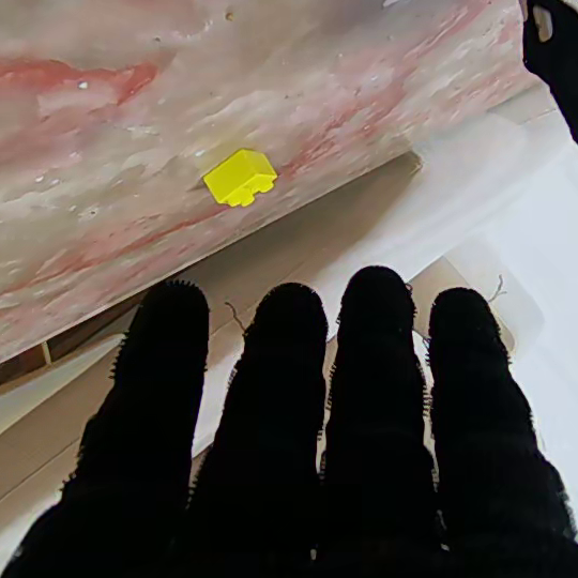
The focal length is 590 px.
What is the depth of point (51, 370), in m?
0.465
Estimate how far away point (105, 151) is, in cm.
25.0
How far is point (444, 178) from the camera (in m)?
0.680
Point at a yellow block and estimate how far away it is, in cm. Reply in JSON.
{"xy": [241, 177], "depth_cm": 34.6}
